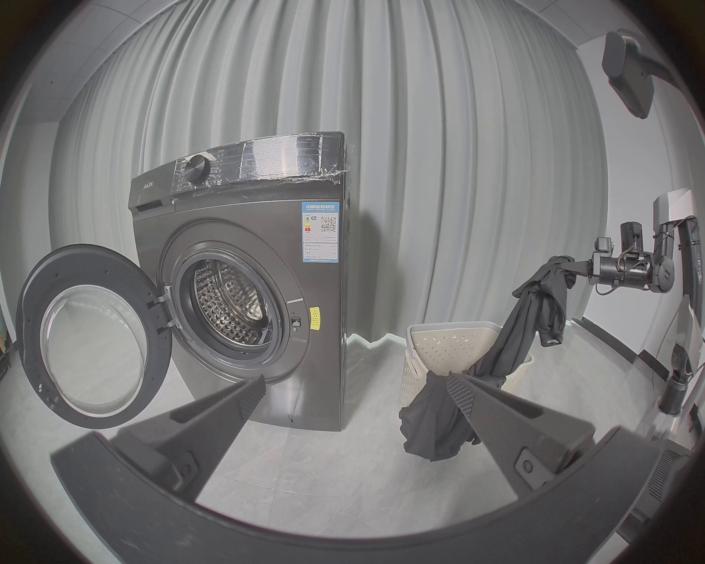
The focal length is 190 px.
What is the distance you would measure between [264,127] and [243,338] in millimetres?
932

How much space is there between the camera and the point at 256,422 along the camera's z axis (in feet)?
1.840

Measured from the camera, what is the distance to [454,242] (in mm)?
888

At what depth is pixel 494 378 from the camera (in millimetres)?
395

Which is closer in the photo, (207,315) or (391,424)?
(207,315)

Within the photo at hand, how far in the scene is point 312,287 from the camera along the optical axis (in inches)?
14.64

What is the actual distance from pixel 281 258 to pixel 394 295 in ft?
2.579

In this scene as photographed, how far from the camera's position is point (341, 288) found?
0.376 m

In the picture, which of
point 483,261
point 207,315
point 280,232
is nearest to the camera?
point 280,232

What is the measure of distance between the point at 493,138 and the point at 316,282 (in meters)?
1.141

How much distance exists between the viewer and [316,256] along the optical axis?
1.148ft

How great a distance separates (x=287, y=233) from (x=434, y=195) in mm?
742

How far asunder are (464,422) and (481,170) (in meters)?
1.101

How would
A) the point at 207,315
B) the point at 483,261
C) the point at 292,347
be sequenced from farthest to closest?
the point at 483,261, the point at 207,315, the point at 292,347

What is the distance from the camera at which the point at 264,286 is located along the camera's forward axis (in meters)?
0.378

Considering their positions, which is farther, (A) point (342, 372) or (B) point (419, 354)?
(B) point (419, 354)

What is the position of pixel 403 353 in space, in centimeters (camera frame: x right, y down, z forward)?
(28.5, 39.3, 99.6)

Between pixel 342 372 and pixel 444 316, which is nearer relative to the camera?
pixel 342 372

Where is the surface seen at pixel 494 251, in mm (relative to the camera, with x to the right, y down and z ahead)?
(784, -167, 892)

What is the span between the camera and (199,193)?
0.991 ft

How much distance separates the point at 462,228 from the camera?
0.846m

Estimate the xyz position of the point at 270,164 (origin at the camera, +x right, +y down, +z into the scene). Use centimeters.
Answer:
(-14.4, -20.7, 28.8)

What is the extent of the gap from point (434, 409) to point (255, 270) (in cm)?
51.4
